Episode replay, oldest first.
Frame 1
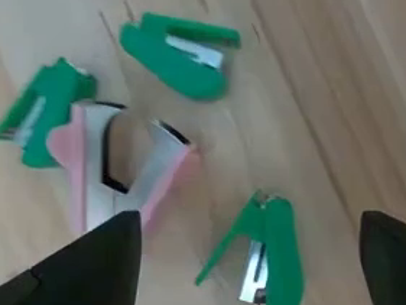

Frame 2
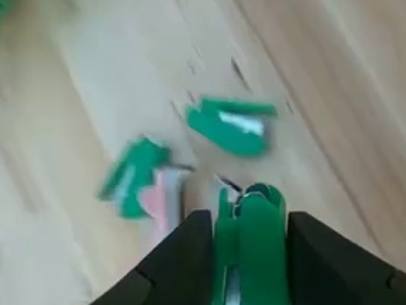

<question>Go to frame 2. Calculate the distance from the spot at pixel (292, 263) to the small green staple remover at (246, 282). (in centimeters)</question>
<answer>About 1.1 centimeters.</answer>
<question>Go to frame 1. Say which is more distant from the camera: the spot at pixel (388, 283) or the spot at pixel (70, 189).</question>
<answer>The spot at pixel (70, 189).</answer>
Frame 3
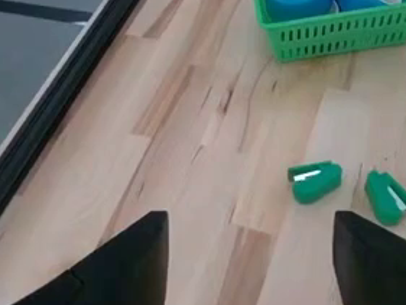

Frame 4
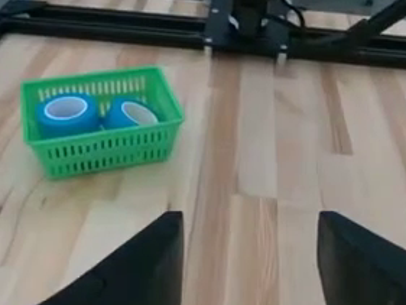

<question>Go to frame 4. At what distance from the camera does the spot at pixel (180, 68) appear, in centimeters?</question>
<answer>About 64.8 centimeters.</answer>
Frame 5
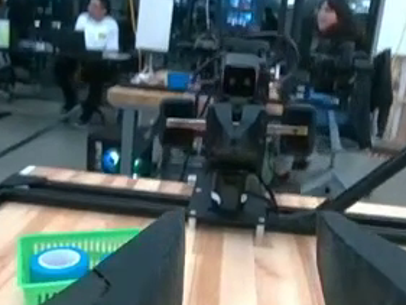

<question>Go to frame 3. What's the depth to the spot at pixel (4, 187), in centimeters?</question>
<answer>About 40.1 centimeters.</answer>
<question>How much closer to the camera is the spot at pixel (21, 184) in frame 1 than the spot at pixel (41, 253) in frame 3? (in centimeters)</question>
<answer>18.4 centimeters.</answer>
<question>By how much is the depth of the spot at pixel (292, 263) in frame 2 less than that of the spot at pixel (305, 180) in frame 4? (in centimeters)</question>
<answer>38.3 centimeters.</answer>
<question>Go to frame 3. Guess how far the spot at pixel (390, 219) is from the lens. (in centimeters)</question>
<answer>About 32.6 centimeters.</answer>
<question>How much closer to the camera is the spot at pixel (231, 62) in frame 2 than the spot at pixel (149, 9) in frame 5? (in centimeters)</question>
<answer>195.8 centimeters.</answer>
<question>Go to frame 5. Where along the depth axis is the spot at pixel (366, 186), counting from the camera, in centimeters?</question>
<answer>About 71.8 centimeters.</answer>
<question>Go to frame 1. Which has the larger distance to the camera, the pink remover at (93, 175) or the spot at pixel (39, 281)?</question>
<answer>The pink remover at (93, 175).</answer>
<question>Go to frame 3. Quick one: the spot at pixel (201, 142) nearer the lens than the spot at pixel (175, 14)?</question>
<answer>Yes.</answer>
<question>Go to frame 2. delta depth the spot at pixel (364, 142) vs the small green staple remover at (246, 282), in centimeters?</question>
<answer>About 11.0 centimeters.</answer>
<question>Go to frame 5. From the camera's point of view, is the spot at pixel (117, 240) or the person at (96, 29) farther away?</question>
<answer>The person at (96, 29).</answer>
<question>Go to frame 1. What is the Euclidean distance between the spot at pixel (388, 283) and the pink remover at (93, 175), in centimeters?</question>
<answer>About 10.3 centimeters.</answer>
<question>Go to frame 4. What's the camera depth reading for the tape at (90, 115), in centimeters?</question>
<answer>About 46.9 centimeters.</answer>
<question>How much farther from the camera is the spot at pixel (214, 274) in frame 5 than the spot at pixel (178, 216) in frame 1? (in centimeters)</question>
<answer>42.8 centimeters.</answer>
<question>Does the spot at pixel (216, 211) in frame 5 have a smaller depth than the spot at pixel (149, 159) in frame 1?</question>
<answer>No.</answer>
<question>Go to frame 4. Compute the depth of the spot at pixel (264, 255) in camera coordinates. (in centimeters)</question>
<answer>About 40.5 centimeters.</answer>
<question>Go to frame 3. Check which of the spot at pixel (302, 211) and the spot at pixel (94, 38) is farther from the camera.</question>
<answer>The spot at pixel (94, 38).</answer>
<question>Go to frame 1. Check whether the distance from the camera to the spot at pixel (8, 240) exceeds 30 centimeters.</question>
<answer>No.</answer>
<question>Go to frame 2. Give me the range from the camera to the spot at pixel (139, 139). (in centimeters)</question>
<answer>About 23.0 centimeters.</answer>
